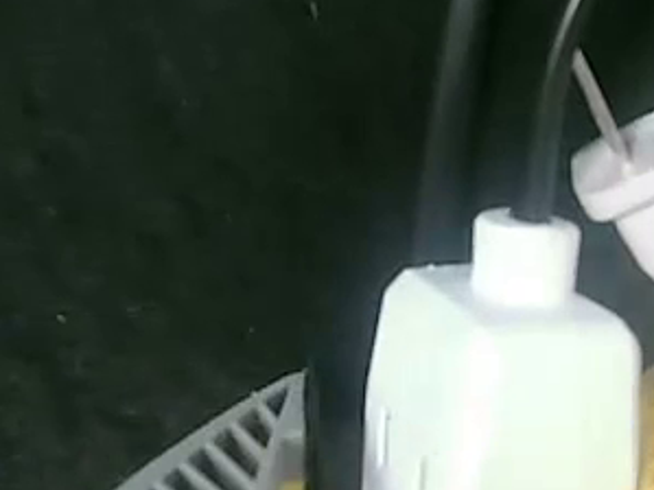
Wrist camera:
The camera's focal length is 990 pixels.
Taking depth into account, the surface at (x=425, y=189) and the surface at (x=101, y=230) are 39 mm apart.
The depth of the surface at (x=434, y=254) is 114 mm.
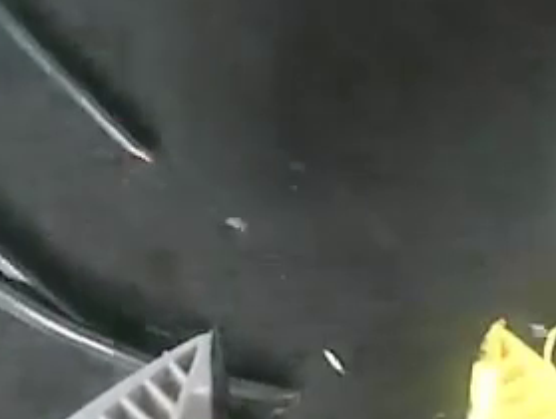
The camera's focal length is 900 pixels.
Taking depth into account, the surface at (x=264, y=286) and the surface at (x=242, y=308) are 6 mm apart.
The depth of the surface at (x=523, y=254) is 153 mm.
